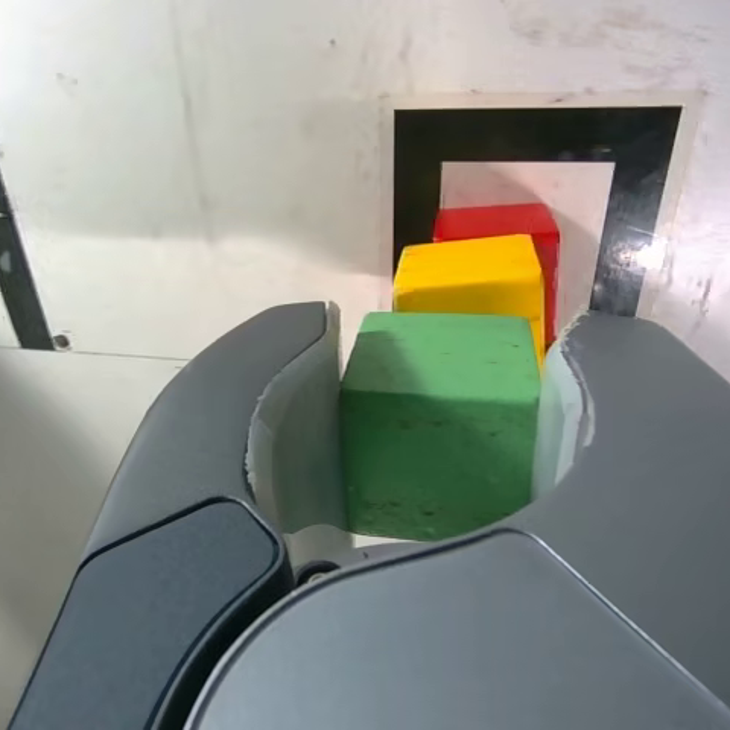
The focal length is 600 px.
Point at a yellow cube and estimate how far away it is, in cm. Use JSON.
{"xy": [478, 274], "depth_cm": 16.5}
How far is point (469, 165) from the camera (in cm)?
21.9
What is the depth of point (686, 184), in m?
0.209
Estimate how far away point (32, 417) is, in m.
0.323
